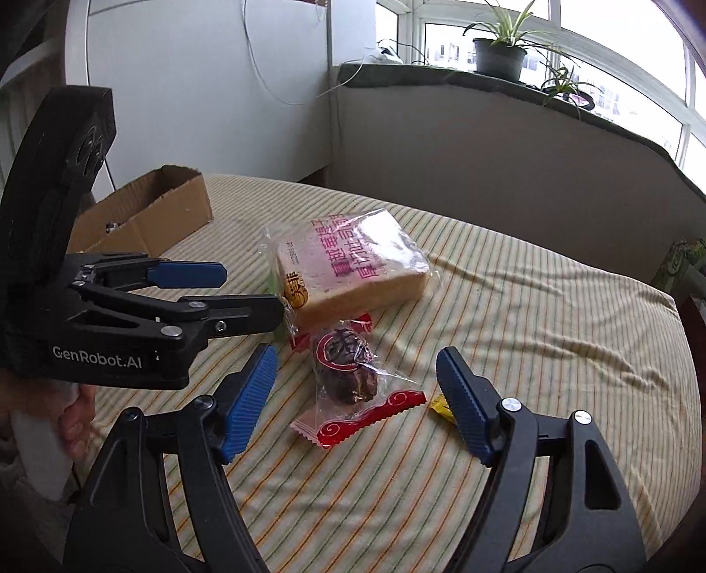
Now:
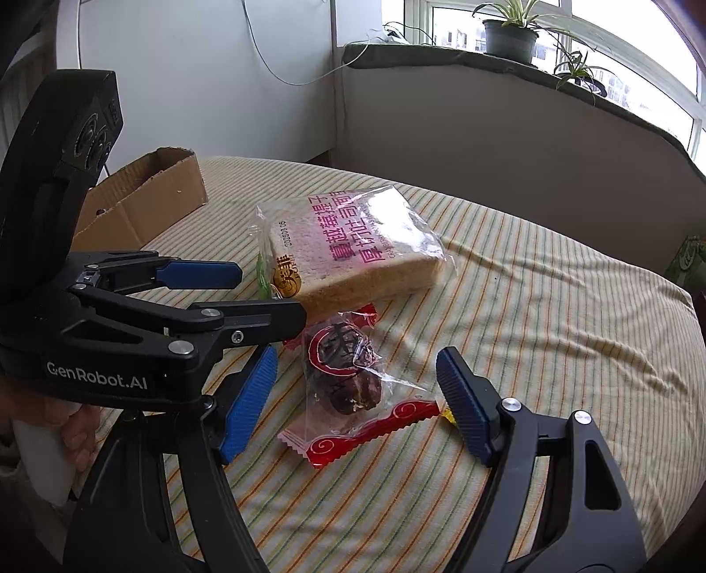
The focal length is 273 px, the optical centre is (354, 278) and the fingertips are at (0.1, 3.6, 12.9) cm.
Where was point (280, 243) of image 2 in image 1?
[288, 261]
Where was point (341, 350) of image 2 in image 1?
[344, 350]
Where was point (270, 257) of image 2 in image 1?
[278, 272]
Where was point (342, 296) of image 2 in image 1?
[343, 307]
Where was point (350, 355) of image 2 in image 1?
[351, 354]
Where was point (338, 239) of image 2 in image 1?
[339, 257]
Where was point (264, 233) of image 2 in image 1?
[273, 252]
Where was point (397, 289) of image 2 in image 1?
[390, 300]
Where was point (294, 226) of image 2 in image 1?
[299, 246]
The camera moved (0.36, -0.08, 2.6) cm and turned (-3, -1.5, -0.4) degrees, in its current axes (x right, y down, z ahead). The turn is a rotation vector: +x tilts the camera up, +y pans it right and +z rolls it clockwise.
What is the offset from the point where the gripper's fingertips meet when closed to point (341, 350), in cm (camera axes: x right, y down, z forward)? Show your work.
Same point in image 1: (344, 350)
Lens distortion: small
Without the rotation = (344, 350) rotated by (3, 1.5, 0.4) degrees = (351, 335)
Disparity in y = 335 - 350 = -15 px
Pixels from centre = 335 - 278 = 57 px
Depth = (focal length × move down - pixels from centre × move ahead) / disparity = (273 × (-0.08) - 57 × 2.6) / (-15) = (-21.84 - 148.2) / (-15) = -170.04 / (-15) = 11.3 cm
Right of the camera = (x - centre x) × depth / focal length = (341 - 354) × 11.3 / 273 = -0.5 cm
Down from the camera = (y - centre y) × depth / focal length = (350 - 278) × 11.3 / 273 = 3.0 cm
From the fingertips = (right, down, depth) - fingertips = (-0.5, 3.0, 11.3) - (0.1, 3.6, 12.9) = (-0.6, -0.6, -1.6) cm
Would the fingertips close on that exact spot? yes
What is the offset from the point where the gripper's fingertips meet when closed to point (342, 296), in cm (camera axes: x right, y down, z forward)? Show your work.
Same point in image 1: (343, 307)
Lens distortion: small
Without the rotation = (343, 307) rotated by (3, 1.5, 0.4) degrees = (350, 293)
Disparity in x = 350 - 342 = 8 px, too small to triangulate
Depth ≈ 15.2 cm
Right of the camera = (x - centre x) × depth / focal length = (342 - 354) × 15.2 / 273 = -0.7 cm
Down from the camera = (y - centre y) × depth / focal length = (296 - 278) × 15.2 / 273 = 1.0 cm
From the fingertips = (right, down, depth) - fingertips = (-0.7, 1.0, 15.2) - (0.1, 3.6, 12.9) = (-0.8, -2.6, 2.3) cm
Would the fingertips close on that exact spot? no
